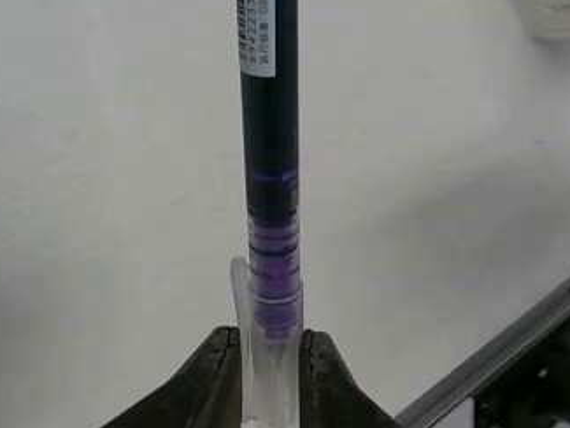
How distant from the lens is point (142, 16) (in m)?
0.30

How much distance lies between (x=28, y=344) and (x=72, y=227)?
5.3 cm

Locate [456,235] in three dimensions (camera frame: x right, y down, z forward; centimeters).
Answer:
(12.0, 1.6, 48.0)

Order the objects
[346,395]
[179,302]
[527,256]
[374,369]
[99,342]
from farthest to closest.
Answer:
[527,256]
[374,369]
[179,302]
[99,342]
[346,395]

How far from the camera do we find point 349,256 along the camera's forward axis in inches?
16.20

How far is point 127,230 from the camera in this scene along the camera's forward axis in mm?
311

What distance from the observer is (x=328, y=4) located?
36.6cm

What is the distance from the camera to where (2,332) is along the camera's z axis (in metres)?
0.28

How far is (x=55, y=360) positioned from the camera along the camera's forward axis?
0.978 ft

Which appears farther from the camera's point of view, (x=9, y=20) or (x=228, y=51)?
(x=228, y=51)

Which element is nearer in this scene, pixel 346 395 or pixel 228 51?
pixel 346 395

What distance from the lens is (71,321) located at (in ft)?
0.98

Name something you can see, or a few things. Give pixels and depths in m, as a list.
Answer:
- dark purple pen (263, 53): 0.112 m

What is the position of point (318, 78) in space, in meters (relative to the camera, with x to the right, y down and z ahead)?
(0.018, -0.071, 0.370)

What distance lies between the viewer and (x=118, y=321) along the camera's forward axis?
0.32 m

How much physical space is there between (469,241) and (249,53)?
1.329 feet

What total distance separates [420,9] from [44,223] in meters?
0.25

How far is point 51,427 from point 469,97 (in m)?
0.33
